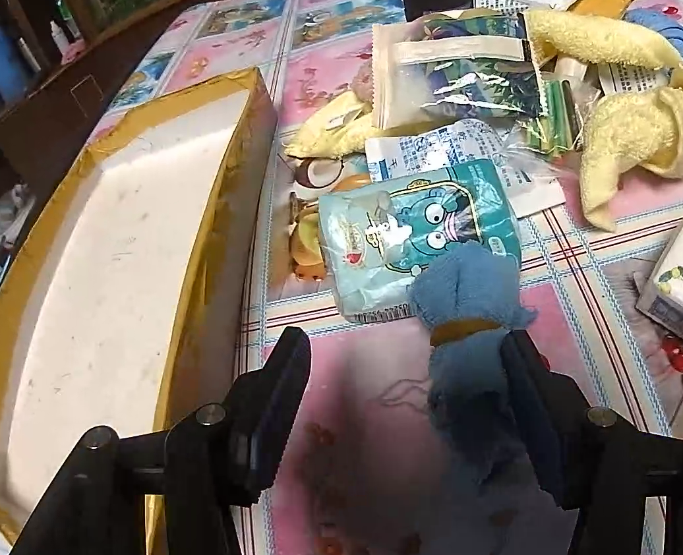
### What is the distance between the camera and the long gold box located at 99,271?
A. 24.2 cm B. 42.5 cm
A

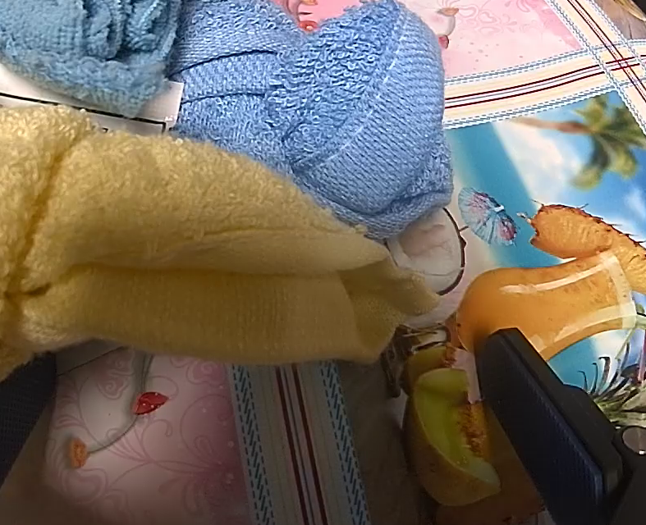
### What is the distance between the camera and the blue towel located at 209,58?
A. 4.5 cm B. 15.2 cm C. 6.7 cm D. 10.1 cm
D

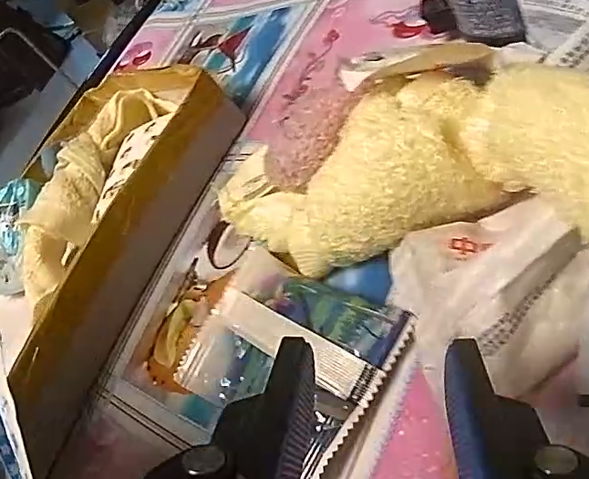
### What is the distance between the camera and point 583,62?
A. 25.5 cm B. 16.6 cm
B

